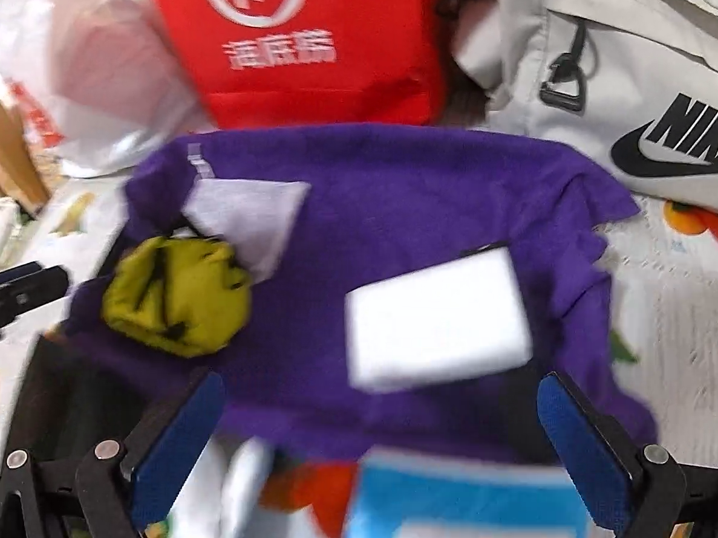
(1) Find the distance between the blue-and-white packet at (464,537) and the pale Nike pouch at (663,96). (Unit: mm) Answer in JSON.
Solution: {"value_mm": 263}
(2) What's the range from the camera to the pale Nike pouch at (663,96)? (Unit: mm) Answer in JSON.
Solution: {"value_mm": 170}
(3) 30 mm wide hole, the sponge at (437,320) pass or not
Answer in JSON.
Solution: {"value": false}
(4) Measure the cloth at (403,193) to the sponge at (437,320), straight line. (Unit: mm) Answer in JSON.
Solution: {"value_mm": 122}
